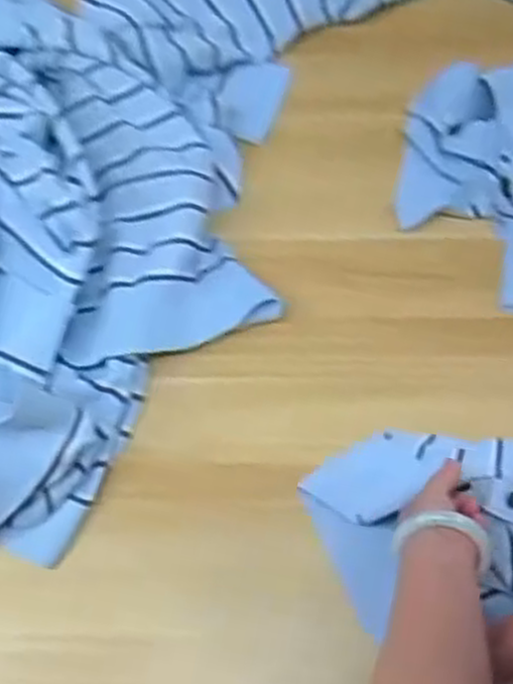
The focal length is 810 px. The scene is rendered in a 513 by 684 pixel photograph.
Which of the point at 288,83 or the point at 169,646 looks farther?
the point at 288,83

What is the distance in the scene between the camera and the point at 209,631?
2.133ft

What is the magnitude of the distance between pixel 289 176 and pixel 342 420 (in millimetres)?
257

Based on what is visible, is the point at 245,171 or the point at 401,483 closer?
the point at 401,483

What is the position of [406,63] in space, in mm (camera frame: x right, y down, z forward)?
(158, -279, 878)

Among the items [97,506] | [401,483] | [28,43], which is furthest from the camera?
[28,43]

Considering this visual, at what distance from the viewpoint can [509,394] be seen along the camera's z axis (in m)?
0.700

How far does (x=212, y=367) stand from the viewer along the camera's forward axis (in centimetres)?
75.2

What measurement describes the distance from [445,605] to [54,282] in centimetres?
45.4

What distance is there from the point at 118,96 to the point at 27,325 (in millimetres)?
224

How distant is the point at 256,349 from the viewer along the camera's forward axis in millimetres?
756

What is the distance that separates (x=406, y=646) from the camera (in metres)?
0.439

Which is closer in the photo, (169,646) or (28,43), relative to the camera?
(169,646)

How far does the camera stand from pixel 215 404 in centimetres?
73.1

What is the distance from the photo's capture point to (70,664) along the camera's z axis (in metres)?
0.656

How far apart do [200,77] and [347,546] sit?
490 mm

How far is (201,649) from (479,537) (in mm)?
262

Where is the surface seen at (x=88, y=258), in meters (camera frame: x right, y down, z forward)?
(-0.144, -0.067, 0.750)

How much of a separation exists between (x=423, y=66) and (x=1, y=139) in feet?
1.385

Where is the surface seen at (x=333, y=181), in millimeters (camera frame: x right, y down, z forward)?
(77, -152, 823)

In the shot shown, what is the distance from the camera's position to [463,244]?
763 mm

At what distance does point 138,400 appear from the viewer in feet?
2.412

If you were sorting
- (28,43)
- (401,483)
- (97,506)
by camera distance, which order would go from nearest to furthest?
1. (401,483)
2. (97,506)
3. (28,43)
